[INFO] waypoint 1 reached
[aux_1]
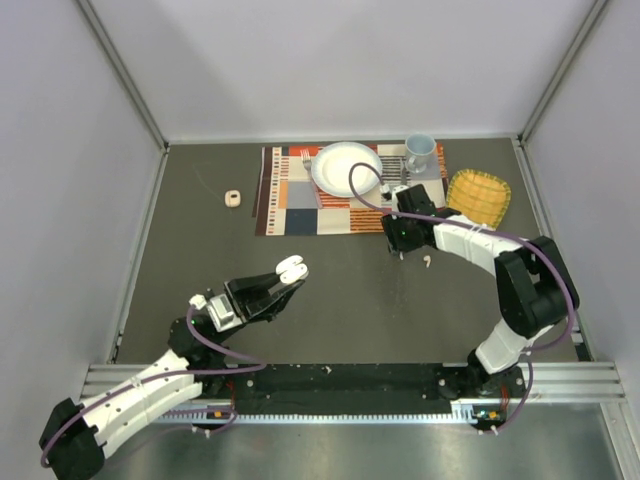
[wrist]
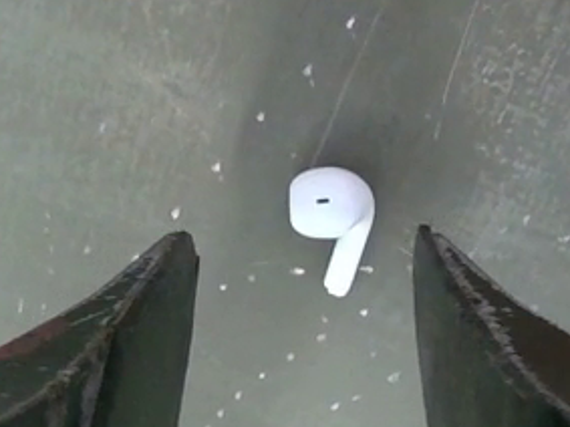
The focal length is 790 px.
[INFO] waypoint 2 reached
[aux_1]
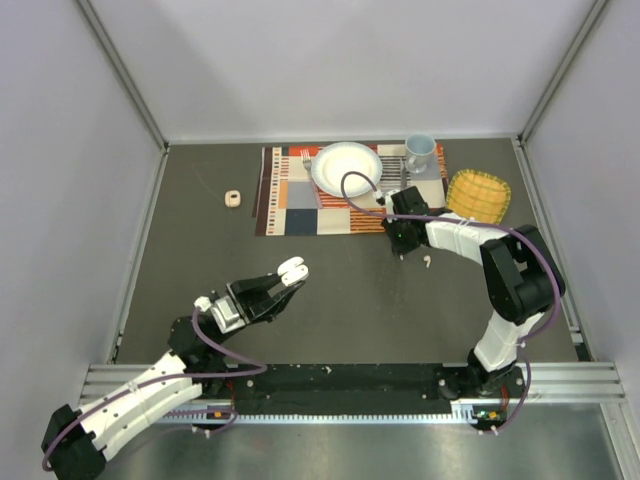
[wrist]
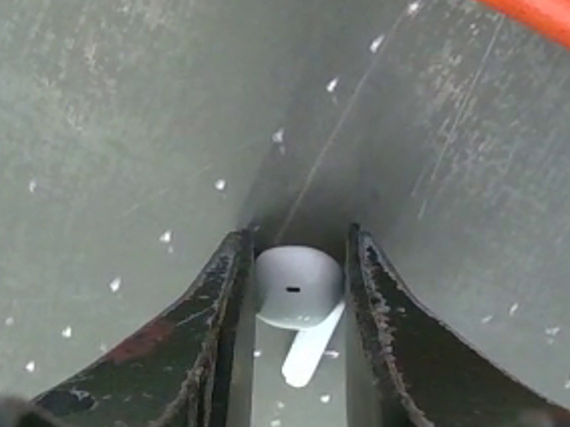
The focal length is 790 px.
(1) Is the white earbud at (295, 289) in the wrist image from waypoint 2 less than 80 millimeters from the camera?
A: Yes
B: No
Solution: B: No
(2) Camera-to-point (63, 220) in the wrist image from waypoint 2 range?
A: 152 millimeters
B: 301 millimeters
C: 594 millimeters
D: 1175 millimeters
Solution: A: 152 millimeters
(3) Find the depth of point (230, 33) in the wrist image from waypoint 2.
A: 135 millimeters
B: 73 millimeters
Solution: A: 135 millimeters
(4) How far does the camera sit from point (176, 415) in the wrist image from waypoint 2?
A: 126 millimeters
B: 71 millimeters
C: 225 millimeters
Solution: B: 71 millimeters
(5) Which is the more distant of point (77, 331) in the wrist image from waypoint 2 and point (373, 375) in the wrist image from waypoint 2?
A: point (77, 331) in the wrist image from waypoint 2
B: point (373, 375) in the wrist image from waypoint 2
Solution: A: point (77, 331) in the wrist image from waypoint 2
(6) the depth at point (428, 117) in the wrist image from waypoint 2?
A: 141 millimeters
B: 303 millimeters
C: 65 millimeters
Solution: A: 141 millimeters
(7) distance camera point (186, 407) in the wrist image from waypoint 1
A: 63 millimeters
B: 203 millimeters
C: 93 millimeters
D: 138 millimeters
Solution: B: 203 millimeters
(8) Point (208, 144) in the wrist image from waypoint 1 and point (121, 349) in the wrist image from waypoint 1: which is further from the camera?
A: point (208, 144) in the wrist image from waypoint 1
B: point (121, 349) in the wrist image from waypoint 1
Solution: A: point (208, 144) in the wrist image from waypoint 1
